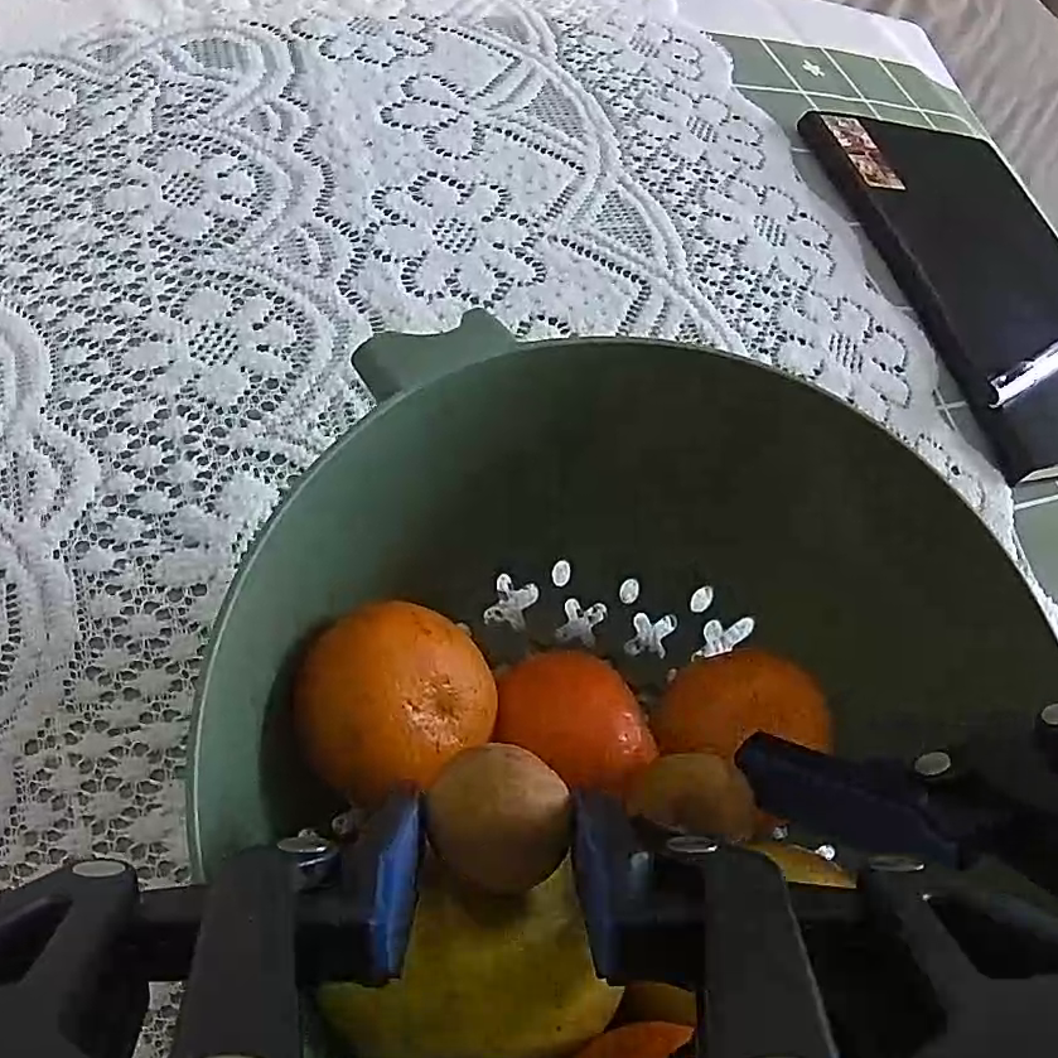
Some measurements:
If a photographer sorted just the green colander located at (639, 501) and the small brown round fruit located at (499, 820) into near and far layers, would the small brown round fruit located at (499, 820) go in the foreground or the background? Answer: the foreground
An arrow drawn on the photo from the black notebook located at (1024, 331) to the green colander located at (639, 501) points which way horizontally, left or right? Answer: left
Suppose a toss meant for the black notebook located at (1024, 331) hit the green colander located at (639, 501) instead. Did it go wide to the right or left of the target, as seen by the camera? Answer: left
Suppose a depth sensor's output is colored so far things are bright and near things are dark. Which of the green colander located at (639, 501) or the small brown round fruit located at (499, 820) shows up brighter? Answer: the green colander
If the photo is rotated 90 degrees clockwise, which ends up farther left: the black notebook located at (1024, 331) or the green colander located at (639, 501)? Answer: the green colander
